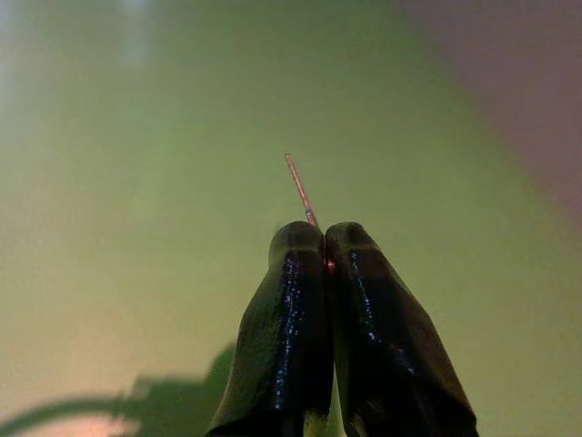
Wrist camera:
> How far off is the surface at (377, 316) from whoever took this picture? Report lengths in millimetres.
64mm
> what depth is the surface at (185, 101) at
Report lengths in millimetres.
242mm
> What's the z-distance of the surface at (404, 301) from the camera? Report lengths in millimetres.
67mm
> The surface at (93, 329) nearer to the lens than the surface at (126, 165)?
yes
